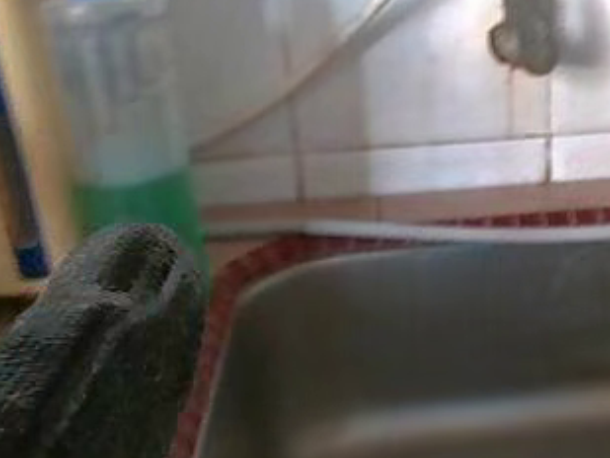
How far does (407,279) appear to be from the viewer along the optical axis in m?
0.526

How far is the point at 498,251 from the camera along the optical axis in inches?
20.34

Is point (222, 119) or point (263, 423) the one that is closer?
point (263, 423)

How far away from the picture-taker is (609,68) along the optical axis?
564mm

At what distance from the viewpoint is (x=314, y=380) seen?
1.738 ft

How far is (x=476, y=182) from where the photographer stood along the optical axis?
59.7 cm

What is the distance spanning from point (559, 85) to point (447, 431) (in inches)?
10.48

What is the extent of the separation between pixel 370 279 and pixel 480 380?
112 millimetres

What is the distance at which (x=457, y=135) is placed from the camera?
0.586m

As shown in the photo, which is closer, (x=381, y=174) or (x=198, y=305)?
(x=198, y=305)

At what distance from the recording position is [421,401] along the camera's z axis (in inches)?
21.88

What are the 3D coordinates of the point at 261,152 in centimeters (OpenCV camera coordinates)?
(-3.1, -5.6, 59.5)

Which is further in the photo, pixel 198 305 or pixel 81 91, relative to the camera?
pixel 81 91

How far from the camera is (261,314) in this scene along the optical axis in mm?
490

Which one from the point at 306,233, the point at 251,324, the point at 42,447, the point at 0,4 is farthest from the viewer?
the point at 306,233

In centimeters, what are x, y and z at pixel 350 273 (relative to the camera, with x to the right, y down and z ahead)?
(3.1, 2.9, 52.3)

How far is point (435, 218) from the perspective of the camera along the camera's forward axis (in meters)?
0.556

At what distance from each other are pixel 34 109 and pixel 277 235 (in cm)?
19.0

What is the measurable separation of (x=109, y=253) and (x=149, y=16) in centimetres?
32.4

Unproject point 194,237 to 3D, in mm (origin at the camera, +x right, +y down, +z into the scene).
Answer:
(-59, 5, 443)

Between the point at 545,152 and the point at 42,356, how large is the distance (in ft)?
1.836

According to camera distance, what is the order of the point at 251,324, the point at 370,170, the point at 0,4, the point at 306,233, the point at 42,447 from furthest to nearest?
the point at 370,170
the point at 306,233
the point at 251,324
the point at 0,4
the point at 42,447

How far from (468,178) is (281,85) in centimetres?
15.7
